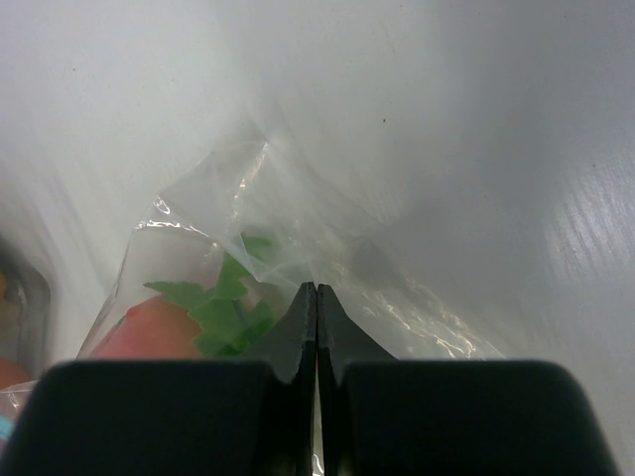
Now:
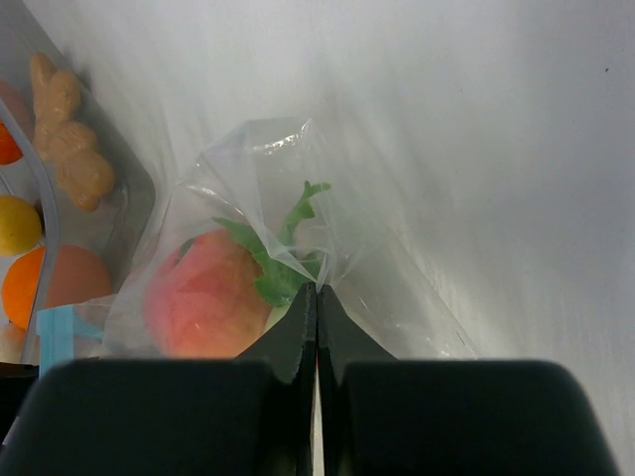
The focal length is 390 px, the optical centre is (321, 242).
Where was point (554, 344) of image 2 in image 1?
hidden
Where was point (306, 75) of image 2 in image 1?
[147, 157]
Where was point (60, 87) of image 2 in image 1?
out of view
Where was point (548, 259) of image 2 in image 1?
[388, 297]
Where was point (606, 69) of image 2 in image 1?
[382, 121]
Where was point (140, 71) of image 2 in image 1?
[4, 171]
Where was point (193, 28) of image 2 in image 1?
[40, 124]
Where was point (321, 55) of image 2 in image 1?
[154, 136]
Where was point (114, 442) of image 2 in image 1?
on the gripper
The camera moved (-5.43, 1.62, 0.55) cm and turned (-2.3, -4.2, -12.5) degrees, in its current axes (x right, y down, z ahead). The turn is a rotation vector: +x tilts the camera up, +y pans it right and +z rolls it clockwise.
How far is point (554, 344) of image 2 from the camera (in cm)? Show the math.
Same point in image 1: hidden, so can't triangulate
Depth by eye ≈ 15.4 cm
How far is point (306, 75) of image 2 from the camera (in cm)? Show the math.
Same point in image 1: (147, 157)
Lens distortion: small
Without the rotation = (147, 157) rotated by (2.3, 4.2, 12.5) degrees = (202, 111)
Parallax in x = 202 − 306 = -104 px
Pixels from centre = 202 − 321 = -119 px
Depth = (focal length × move right − pixels from centre × move ahead) ÷ parallax = (390 × (-5.43) − (-119) × 0.55) ÷ (-104) = (-2117.7 − (-65.45)) ÷ (-104) = -2052.25 ÷ (-104) = 19.7 cm
